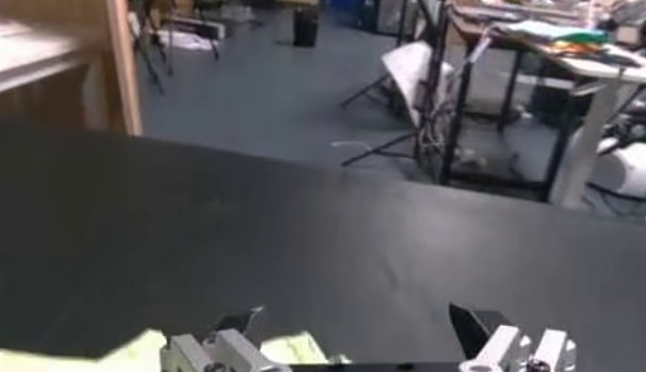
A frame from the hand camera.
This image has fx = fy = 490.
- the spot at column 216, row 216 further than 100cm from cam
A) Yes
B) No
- B)
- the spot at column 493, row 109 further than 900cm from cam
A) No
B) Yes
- A)
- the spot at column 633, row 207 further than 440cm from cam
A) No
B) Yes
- A)
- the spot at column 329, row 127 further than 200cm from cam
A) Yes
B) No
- A)
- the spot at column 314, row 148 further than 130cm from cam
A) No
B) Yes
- B)
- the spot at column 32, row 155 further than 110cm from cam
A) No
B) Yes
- A)
